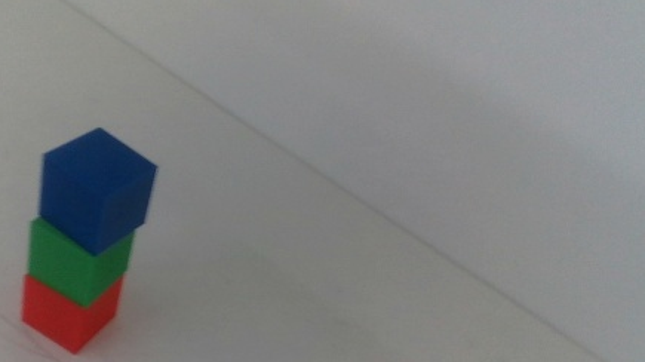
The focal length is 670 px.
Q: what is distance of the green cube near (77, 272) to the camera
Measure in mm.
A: 439 mm
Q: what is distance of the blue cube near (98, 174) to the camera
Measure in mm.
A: 402 mm
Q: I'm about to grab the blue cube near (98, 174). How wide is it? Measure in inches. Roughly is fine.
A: 3 in
